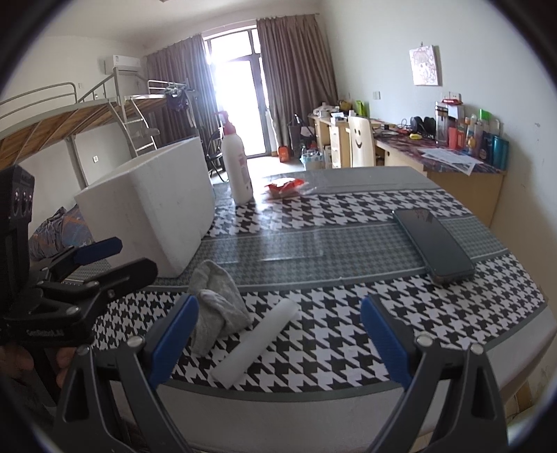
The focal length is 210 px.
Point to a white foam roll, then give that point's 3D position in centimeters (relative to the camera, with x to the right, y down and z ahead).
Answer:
[256,343], at (-2.1, 9.6, 17.7)

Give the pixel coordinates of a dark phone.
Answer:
[433,244]

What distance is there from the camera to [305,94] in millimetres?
3066

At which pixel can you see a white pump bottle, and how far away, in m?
[236, 167], 0.397 m

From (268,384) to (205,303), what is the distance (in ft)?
0.34

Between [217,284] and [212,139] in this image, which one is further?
[212,139]

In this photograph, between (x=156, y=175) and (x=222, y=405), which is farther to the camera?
(x=156, y=175)

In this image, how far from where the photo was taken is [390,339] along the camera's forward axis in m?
0.07

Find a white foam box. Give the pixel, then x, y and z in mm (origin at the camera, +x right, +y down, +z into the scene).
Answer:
(150, 206), at (-152, -37, 217)

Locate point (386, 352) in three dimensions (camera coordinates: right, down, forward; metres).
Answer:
(0.046, 0.049, 0.073)

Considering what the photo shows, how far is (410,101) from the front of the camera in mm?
1172

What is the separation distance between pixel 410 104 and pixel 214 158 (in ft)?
8.45

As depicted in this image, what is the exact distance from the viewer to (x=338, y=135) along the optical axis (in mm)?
1637

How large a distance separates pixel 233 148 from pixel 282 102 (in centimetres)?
348.4

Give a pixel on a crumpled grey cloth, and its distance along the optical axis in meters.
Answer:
(218,307), 0.194 meters

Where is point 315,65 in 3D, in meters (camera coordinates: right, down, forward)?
(0.629, -2.945, 2.740)

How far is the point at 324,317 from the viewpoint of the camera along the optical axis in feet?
0.65

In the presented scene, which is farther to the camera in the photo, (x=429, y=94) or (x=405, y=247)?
(x=429, y=94)

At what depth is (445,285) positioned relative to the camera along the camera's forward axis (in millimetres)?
193

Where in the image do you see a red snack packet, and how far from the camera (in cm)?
(285, 186), 42.7 cm

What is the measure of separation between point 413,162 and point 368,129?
396mm

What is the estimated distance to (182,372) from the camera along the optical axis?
0.526 feet

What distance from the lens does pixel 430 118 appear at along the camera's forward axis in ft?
2.94
